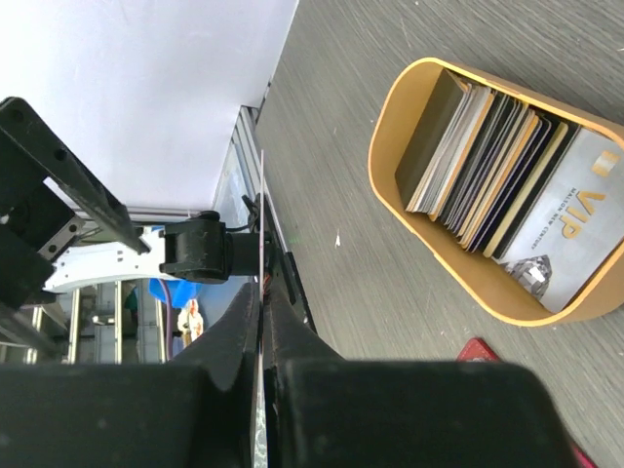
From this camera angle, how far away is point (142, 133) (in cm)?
75.4

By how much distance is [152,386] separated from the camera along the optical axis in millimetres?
31

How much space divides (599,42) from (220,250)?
1.410ft

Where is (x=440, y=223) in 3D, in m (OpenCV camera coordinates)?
(0.088, -0.007, 0.304)

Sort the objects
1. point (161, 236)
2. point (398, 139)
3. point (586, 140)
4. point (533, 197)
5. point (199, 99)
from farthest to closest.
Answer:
point (199, 99), point (161, 236), point (398, 139), point (533, 197), point (586, 140)

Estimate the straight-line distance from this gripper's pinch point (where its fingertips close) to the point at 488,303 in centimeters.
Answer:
14.3

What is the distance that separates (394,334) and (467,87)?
205 millimetres

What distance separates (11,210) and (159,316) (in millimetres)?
4033

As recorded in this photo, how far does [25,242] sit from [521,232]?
1.005ft

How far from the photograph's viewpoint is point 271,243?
23.51 inches

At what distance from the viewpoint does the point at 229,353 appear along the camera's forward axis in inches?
3.20

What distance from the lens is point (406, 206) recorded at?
0.309 metres

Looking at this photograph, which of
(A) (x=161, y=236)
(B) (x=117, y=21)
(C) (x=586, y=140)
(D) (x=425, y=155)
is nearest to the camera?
(C) (x=586, y=140)

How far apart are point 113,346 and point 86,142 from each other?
351.5 centimetres

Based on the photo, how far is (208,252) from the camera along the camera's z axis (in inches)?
20.89

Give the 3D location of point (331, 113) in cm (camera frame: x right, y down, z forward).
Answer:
(2.0, -13.5, 48.0)

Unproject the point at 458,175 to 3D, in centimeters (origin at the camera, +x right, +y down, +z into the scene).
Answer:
(9.1, -3.7, 27.5)

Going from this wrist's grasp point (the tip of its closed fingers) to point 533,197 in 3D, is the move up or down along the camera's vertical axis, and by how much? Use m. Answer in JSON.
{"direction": "up", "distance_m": 0.040}

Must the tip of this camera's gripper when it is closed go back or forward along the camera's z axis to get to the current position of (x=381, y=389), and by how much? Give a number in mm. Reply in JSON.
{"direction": "back", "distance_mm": 115}

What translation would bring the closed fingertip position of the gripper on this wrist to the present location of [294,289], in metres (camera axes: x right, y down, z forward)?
(-0.005, 0.051, 0.395)

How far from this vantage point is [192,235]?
0.535 metres

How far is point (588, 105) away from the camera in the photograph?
0.236m

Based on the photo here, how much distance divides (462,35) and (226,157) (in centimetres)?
61.3

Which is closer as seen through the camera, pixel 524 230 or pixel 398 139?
pixel 524 230

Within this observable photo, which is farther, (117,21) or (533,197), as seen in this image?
(117,21)

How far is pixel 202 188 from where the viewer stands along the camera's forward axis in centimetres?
90.3

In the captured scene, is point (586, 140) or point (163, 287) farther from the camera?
point (163, 287)
